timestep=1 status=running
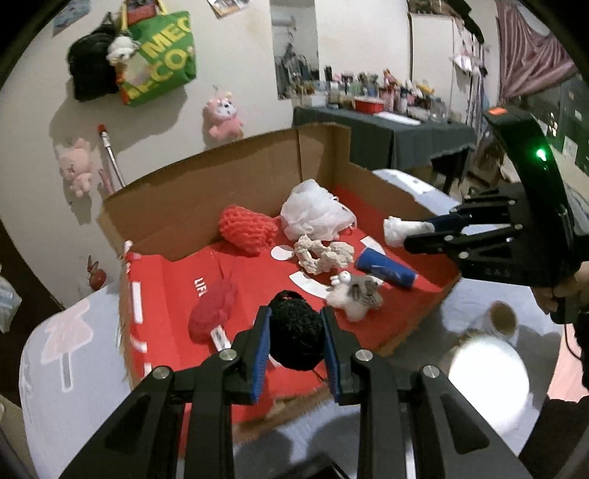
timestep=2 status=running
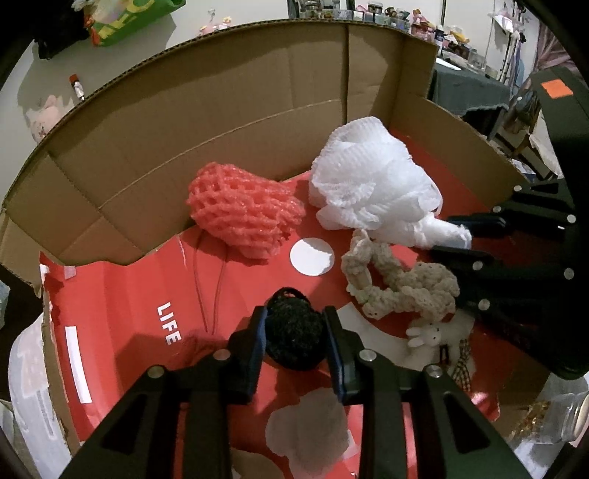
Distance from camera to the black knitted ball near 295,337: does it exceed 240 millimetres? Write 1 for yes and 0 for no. 0
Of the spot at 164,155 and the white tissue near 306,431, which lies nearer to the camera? the white tissue near 306,431
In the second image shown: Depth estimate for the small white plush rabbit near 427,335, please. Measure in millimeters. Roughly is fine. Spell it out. one hundred nine millimetres
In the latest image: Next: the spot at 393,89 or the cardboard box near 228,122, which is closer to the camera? the cardboard box near 228,122
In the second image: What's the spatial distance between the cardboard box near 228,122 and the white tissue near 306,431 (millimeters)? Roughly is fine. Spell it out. one hundred ninety-four millimetres
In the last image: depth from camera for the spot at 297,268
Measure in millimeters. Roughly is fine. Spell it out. one hundred fifty-six millimetres
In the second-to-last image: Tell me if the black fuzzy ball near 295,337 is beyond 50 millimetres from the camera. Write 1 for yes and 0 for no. 1
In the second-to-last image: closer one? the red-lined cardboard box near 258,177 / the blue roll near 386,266 the blue roll
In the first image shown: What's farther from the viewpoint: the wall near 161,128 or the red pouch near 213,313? the wall
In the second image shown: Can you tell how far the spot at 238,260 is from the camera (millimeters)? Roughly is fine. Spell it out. one hundred sixty-two millimetres
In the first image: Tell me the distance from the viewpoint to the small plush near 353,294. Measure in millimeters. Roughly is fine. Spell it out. two hundred thirty-four millimetres
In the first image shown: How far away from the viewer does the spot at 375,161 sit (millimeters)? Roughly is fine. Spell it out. eight hundred twenty-one millimetres
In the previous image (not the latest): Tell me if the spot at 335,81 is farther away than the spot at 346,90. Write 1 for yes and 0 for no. 1
